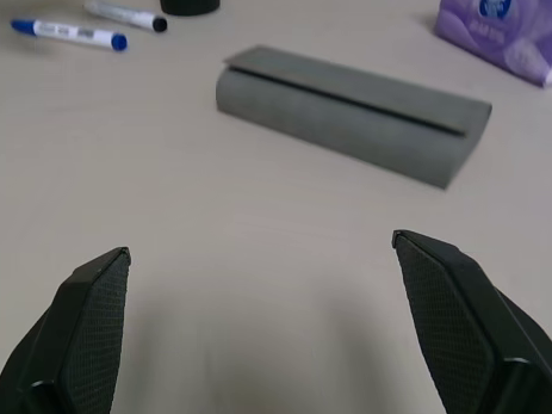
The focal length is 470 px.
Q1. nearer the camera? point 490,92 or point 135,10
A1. point 490,92

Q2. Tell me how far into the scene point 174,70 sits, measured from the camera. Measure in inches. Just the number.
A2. 14.7

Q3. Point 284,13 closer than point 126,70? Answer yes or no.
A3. No.

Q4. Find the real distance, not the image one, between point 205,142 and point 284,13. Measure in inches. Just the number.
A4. 10.0

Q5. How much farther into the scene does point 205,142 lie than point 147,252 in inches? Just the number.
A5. 3.1

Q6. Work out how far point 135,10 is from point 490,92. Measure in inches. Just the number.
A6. 12.5

